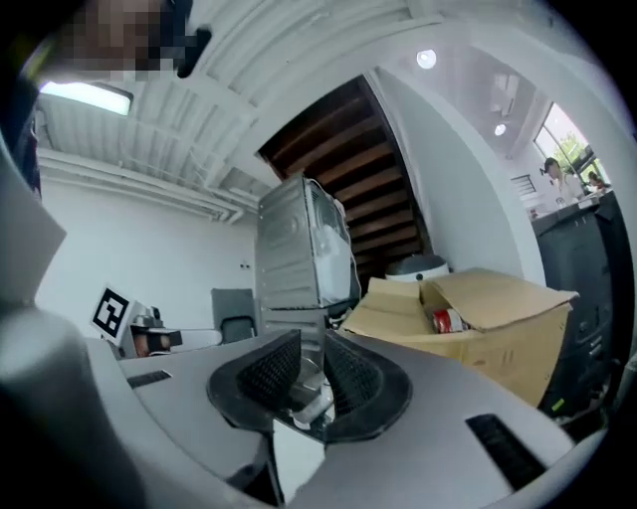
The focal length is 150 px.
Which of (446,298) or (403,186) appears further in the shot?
(403,186)

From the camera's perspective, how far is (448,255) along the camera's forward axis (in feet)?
3.75

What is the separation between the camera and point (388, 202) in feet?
5.22

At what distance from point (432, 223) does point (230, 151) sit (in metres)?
2.27

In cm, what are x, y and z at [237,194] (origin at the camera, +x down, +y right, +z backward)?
(-76.8, -105.0, -175.5)

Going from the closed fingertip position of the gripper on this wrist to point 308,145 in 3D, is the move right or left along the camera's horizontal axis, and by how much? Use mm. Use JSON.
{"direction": "left", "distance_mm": 96}

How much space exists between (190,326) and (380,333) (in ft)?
7.06

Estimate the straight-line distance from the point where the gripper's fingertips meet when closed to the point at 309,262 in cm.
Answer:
67.2

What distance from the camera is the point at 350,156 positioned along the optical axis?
1.41 meters

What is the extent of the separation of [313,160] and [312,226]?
3.303 ft

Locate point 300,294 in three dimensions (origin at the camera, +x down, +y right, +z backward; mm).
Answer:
(221, -95, -778)

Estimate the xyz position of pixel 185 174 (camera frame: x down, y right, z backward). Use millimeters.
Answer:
(-1060, -1779, -1495)

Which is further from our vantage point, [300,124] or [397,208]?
[397,208]

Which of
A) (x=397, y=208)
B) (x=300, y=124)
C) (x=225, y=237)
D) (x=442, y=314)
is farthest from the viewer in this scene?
(x=225, y=237)

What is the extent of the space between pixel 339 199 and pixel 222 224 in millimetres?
1885

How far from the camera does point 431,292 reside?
635 millimetres

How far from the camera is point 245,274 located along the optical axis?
2308 mm

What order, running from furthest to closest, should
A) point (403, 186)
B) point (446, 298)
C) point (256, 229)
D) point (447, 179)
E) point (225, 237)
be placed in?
point (256, 229)
point (225, 237)
point (403, 186)
point (447, 179)
point (446, 298)

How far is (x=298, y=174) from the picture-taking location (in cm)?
90.3

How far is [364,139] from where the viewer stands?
1.21 meters

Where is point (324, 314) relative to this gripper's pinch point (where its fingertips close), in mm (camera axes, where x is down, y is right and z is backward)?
(240, 40, -579)

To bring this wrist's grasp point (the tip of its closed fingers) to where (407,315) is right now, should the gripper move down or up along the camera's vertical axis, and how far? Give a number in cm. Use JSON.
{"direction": "down", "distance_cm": 17.0}

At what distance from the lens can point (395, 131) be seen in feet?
3.93

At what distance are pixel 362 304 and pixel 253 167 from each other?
1728 millimetres

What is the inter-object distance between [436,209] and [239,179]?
7.778ft

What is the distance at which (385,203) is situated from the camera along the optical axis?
1.61 meters

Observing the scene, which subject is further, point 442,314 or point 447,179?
point 447,179
